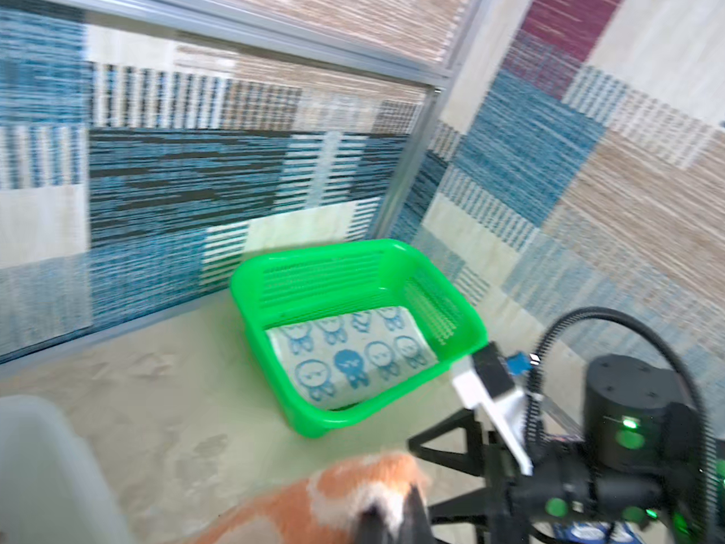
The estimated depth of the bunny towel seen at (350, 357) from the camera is 59.3 centimetres.
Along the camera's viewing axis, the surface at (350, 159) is 69.4 centimetres out.
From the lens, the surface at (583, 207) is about 60.8 centimetres away.
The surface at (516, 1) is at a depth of 59.2 centimetres.
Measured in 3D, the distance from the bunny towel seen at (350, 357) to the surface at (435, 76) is 48.5 centimetres.
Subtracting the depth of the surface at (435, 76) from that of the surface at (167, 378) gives -16.1 centimetres.
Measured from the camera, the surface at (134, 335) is 52.7 centimetres away.
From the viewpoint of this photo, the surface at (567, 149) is 60.1 centimetres away.
